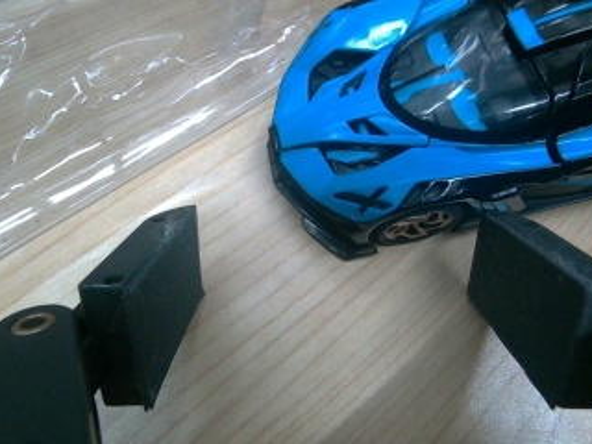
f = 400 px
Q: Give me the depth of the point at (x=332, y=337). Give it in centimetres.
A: 10.1 centimetres.
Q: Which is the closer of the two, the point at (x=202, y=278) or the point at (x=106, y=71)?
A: The point at (x=202, y=278).
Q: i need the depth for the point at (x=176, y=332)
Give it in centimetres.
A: 7.8 centimetres.
